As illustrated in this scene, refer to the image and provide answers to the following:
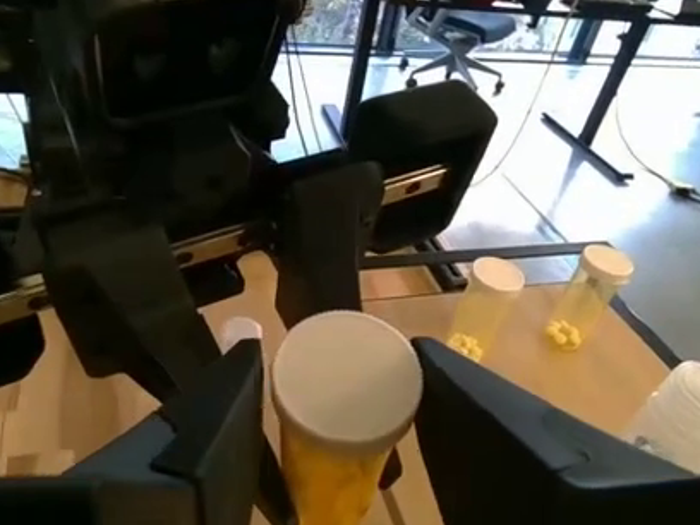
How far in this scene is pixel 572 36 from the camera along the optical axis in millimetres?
3989

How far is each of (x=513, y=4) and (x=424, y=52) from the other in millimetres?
1428

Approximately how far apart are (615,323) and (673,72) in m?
5.069

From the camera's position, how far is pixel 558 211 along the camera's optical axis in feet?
8.500

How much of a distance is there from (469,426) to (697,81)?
5.360 meters

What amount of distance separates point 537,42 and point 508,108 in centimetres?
71.4

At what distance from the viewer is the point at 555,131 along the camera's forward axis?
3.318 metres

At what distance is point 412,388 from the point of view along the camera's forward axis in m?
0.099

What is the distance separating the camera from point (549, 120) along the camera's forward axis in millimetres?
3348

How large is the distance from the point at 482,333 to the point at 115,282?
222 mm

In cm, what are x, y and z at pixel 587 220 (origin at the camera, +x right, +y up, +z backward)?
(104.4, 18.6, -257.9)

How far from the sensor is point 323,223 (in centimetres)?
16.2

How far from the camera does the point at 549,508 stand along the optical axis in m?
0.062

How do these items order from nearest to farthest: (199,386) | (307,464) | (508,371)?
(199,386), (307,464), (508,371)

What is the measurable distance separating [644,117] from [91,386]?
398.7 cm

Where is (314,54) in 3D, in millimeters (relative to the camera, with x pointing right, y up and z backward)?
(-226, 1297, -3452)

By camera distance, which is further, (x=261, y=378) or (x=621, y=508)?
(x=261, y=378)

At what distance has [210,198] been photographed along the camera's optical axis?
15.6 cm

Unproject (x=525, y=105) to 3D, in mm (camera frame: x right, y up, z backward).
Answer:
(1068, 965, -3535)

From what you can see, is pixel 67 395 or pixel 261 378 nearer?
pixel 261 378

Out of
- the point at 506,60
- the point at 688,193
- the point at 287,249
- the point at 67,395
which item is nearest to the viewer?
the point at 287,249

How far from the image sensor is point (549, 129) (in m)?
3.347

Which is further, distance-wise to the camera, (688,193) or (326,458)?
(688,193)
